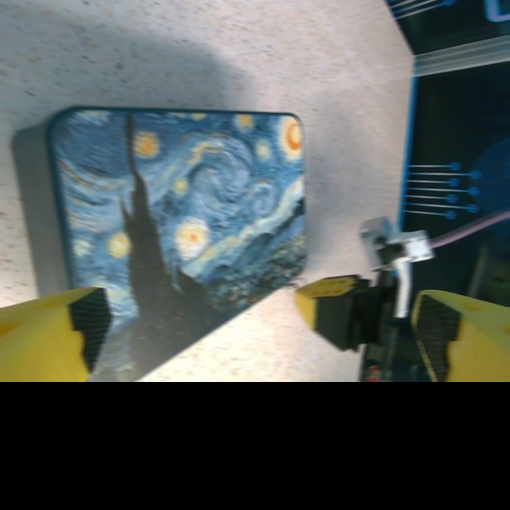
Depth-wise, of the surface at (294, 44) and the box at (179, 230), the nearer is the box at (179, 230).
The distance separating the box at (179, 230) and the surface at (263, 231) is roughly 6.9 centimeters.
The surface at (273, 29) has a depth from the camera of 32.7 centimeters.
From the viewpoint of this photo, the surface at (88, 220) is 12.7 centimeters away.
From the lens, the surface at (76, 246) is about 12.4 centimeters away.
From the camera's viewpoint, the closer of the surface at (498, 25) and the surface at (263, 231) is the surface at (263, 231).
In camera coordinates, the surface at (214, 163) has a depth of 17.6 centimeters.
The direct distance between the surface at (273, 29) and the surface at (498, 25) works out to 57.6 centimeters.
